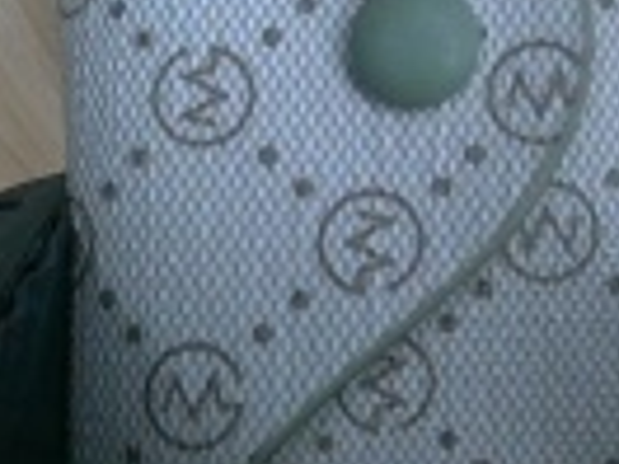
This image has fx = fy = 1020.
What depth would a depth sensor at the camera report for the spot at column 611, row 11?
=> 3.1 inches
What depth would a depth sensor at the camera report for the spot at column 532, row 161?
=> 3.1 inches
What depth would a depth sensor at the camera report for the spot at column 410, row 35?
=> 3.0 inches
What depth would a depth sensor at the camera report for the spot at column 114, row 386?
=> 3.2 inches
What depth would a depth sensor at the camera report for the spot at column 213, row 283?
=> 3.1 inches
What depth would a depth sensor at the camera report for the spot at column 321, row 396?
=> 3.1 inches
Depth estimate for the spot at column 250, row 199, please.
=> 3.1 inches
